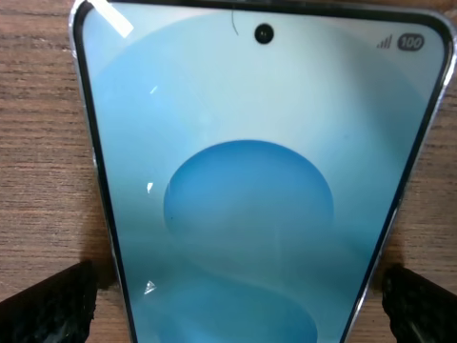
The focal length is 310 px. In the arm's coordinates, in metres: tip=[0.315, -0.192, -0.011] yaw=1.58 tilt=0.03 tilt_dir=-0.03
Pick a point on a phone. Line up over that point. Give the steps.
Phone: at (262, 103)
Where the gripper would land: (242, 282)
Offset right in the picture: about 0.004 m
Offset up in the picture: about 0.057 m
Picture right, in the arm's axes = (cos(yaw), sin(yaw)) = (cos(1.58), sin(1.58)) = (-0.009, 1.000)
Picture up, in the arm's axes = (-sin(yaw), cos(yaw)) = (-1.000, -0.009)
Move = offset right * picture right + offset up * picture up = 0.004 * (-0.009, 1.000) + 0.057 * (-1.000, -0.009) = (-0.057, 0.003) m
New position = tip + move = (0.315, -0.192) + (-0.057, 0.003) = (0.258, -0.189) m
Length of the move = sqrt((-0.057)^2 + 0.003^2) = 0.057 m
Lined up already (within 0.02 m)? 0.057 >= 0.02, so no
